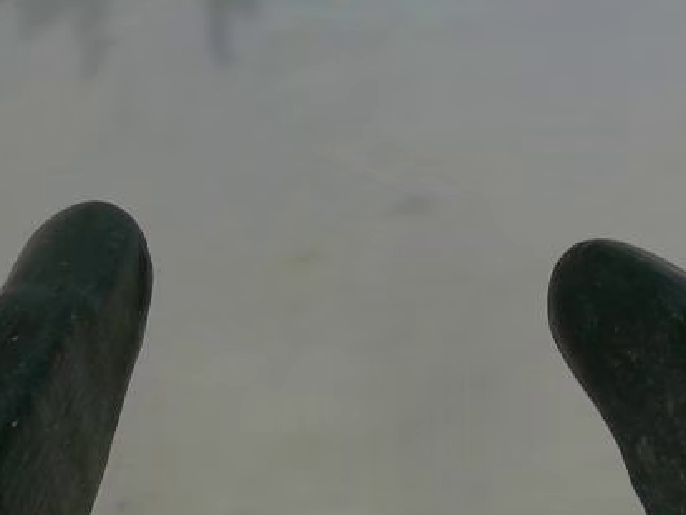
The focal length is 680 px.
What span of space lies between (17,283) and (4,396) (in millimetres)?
17

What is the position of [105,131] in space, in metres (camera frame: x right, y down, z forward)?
(-0.146, -0.077, 0.405)

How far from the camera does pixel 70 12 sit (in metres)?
0.369

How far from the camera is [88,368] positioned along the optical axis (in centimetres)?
7.6

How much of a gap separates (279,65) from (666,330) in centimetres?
36.3

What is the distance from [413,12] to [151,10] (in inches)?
6.28

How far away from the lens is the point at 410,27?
0.421 metres

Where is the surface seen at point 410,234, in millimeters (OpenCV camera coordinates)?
(48, -17, 493)

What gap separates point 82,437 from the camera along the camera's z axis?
0.246 ft

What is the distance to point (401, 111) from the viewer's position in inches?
17.60

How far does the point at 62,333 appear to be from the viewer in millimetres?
69

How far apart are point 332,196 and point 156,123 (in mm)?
127

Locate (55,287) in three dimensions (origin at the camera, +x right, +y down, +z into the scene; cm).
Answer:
(-3.2, 0.3, 7.4)

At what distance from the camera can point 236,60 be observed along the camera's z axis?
405mm

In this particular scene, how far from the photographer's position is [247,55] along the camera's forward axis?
40.5 centimetres

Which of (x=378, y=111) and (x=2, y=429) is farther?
(x=378, y=111)

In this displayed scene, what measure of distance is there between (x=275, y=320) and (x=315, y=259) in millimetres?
57

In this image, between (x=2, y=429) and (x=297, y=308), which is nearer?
(x=2, y=429)

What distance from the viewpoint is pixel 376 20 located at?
0.414 m

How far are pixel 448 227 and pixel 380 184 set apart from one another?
65 mm
